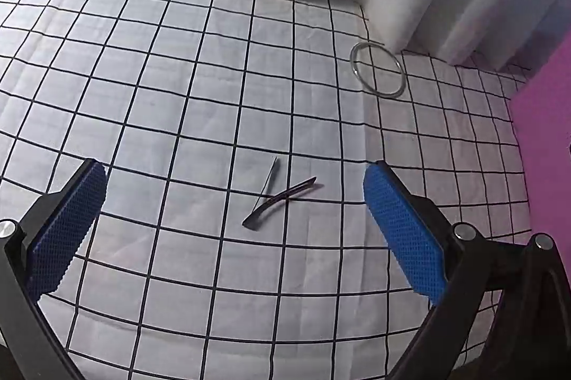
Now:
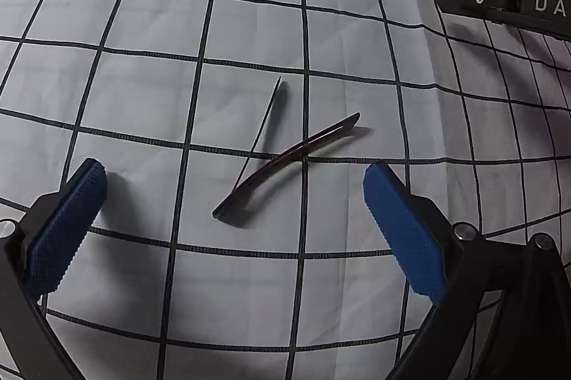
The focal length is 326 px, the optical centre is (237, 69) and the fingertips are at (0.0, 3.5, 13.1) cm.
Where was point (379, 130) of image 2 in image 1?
[328, 186]
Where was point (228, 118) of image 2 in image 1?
[249, 177]
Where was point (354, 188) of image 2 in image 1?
[312, 216]
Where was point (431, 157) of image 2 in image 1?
[358, 202]
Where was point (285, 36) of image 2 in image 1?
[280, 133]
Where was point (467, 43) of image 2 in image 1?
[396, 131]
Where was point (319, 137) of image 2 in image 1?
[295, 187]
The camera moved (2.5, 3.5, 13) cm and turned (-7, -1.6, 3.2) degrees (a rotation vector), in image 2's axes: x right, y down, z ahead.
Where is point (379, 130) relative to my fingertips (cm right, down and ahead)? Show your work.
Match in image 1: (328, 186)
Lens distortion: significant, but it mostly cancels in the depth
With the camera's turn undone = (328, 186) rotated by (7, 1.6, -3.2) degrees = (340, 138)
Parallax in x = 340 − 379 = -39 px
Pixels from centre = 340 − 237 = 103 px
Depth = (focal length × move right − pixels from centre × move ahead) ÷ parallax = (326 × 2.5 − 103 × 13) ÷ (-39) = (815 − 1339) ÷ (-39) = -524 ÷ (-39) = 13.4 cm
Right of the camera ≈ 6.4 cm
Down from the camera ≈ 2.7 cm
From the fingertips = (right, down, depth) − fingertips = (6.4, 2.7, 13.4) − (0.0, 3.5, 13.1) = (6.4, -0.8, 0.3) cm
Would the fingertips close on that exact spot? no
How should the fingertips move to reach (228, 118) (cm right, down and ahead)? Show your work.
Match in image 1: (249, 177)
Lens distortion: small
With the camera's turn undone = (249, 177) rotated by (7, 1.6, -3.2) degrees = (262, 133)
Parallax in x = 262 − 228 = 34 px
Pixels from centre = 262 − 237 = 25 px
Depth = (focal length × move right − pixels from centre × move ahead) ÷ parallax = (326 × 2.5 − 25 × 13) ÷ 34 = (815 − 325) ÷ 34 = 490 ÷ 34 = 14.4 cm
Right of the camera = (x − centre x) × depth ÷ focal length = (228 − 237) × 14.4 ÷ 326 = -0.4 cm
Down from the camera = (y − centre y) × depth ÷ focal length = (118 − 69) × 14.4 ÷ 326 = 2.2 cm
From the fingertips = (right, down, depth) − fingertips = (-0.4, 2.2, 14.4) − (0.0, 3.5, 13.1) = (-0.4, -1.3, 1.3) cm
Would the fingertips close on that exact spot? no
